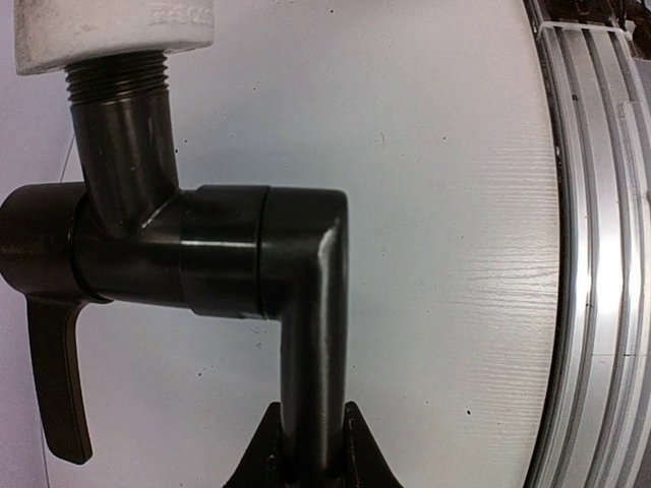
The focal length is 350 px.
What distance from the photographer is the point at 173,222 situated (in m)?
0.061

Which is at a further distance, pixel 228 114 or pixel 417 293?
pixel 228 114

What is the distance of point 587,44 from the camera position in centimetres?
22.1

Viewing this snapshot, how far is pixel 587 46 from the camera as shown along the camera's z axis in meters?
0.221

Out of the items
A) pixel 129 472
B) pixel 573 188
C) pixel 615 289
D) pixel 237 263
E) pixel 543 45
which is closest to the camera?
pixel 237 263

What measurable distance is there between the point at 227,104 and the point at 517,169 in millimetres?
306

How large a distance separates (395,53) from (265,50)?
155mm

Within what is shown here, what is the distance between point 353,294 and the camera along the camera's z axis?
274mm

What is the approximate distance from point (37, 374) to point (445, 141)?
29.6 cm

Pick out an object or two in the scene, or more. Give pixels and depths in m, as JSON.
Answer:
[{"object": "rail", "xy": [600, 255], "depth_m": 0.199}, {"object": "white stubby fitting", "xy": [112, 29], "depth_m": 0.038}, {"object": "black L-shaped pipe", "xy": [304, 305], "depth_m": 0.060}, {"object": "side lever", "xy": [56, 377], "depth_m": 0.067}]

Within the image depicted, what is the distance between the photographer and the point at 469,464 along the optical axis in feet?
0.698

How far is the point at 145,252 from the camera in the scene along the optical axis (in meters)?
0.060

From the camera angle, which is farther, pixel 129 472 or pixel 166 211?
pixel 129 472

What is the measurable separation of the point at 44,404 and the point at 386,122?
301mm

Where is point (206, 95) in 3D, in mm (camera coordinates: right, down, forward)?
(-133, -174, 384)

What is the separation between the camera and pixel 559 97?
0.231m

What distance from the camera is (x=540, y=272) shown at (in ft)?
0.731

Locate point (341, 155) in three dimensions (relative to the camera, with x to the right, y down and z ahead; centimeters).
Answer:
(2.2, -7.4, 30.1)
